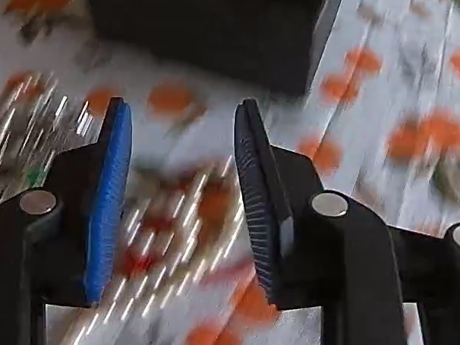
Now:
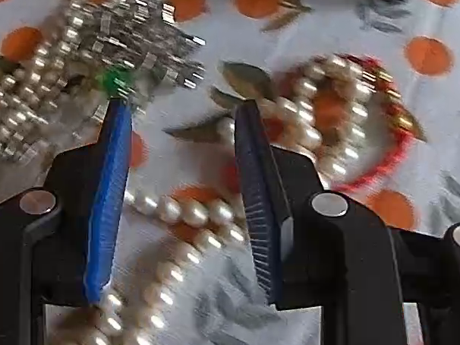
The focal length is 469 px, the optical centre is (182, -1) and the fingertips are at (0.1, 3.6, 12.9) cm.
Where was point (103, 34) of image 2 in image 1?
[29, 132]
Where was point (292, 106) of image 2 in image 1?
[179, 207]
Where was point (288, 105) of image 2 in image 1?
[179, 204]
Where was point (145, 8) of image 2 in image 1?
[66, 108]
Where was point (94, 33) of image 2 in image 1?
[22, 130]
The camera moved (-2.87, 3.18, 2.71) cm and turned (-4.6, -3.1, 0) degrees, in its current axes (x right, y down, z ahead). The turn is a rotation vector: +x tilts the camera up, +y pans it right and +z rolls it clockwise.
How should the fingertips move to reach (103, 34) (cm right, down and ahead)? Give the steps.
Match in image 1: (29, 132)
Lens distortion: too large to triangulate
Depth ~ 18.5 cm
Right of the camera = (x - centre x) * depth / focal length = (103 - 182) * 18.5 / 469 = -3.1 cm
Down from the camera = (y - centre y) * depth / focal length = (34 - (-1)) * 18.5 / 469 = 1.4 cm
From the fingertips = (right, down, depth) - fingertips = (-3.1, 1.4, 18.5) - (0.1, 3.6, 12.9) = (-3.2, -2.2, 5.6) cm
Would closing now pinch that exact spot? no
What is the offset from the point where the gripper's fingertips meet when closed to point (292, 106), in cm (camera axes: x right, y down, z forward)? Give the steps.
Match in image 1: (179, 207)
Lens distortion: noticeable, but triangulation still works here
With the camera's turn undone = (179, 207) rotated by (4.6, 3.1, 0) degrees = (204, 164)
Disparity in x = 204 - 292 = -88 px
Pixels from centre = 204 - 182 = 22 px
Depth = (focal length * move right - pixels from centre * move ahead) / disparity = (469 * (-2.87) - 22 * 2.71) / (-88) = (-1346.03 - 59.62) / (-88) = -1405.65 / (-88) = 16.0 cm
Right of the camera ~ 3.9 cm
Down from the camera ~ 3.8 cm
From the fingertips = (right, down, depth) - fingertips = (3.9, 3.8, 16.0) - (0.1, 3.6, 12.9) = (3.8, 0.2, 3.1) cm
Would closing now pinch that exact spot? no
